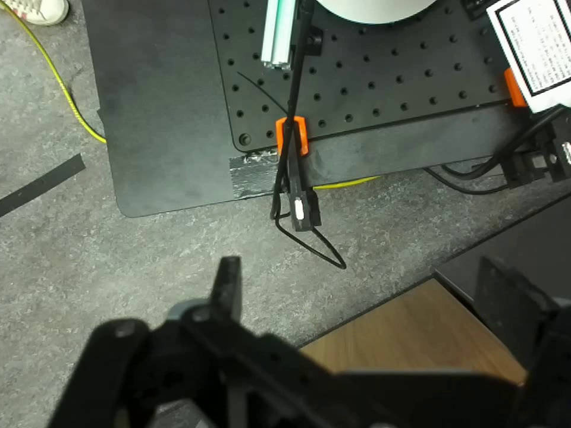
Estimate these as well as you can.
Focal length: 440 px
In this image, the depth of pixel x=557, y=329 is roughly 105 millimeters.
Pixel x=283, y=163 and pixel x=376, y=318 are 709 millimeters apart.
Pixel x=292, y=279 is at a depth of 1271 millimeters.
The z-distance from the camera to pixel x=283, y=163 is 422 millimeters.
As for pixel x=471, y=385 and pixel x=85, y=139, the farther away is pixel x=85, y=139.
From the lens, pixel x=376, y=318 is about 1029 millimeters away.
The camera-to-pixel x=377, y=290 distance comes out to 1234 millimeters.
